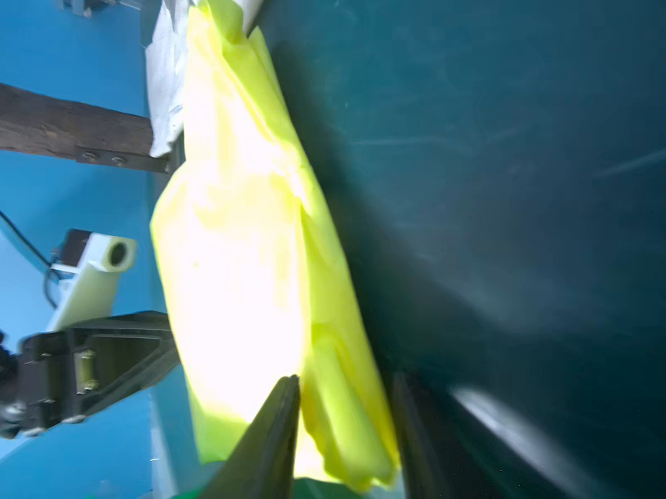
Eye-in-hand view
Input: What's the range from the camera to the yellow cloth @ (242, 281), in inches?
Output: 5.3 in
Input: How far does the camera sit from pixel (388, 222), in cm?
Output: 9.9 cm
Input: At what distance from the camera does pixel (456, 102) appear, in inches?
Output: 3.0 in
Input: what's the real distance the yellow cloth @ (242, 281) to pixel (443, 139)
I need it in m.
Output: 0.103 m
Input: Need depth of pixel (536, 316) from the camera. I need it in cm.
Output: 6.7 cm
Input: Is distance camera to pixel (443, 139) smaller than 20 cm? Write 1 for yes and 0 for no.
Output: 1
